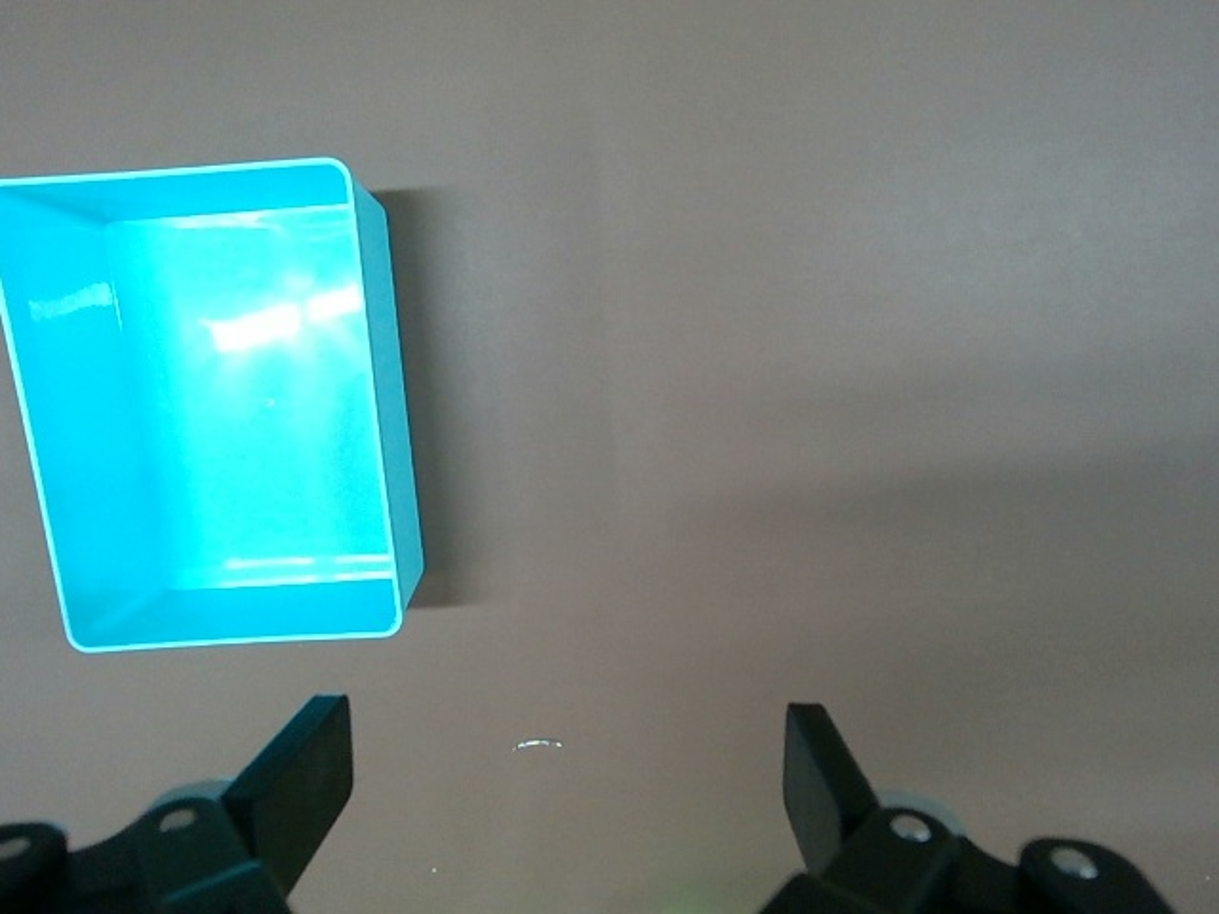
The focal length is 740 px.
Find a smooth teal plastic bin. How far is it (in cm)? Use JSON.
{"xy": [200, 318], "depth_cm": 57.7}
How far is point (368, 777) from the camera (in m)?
0.648
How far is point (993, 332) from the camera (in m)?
0.578
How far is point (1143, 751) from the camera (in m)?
0.642
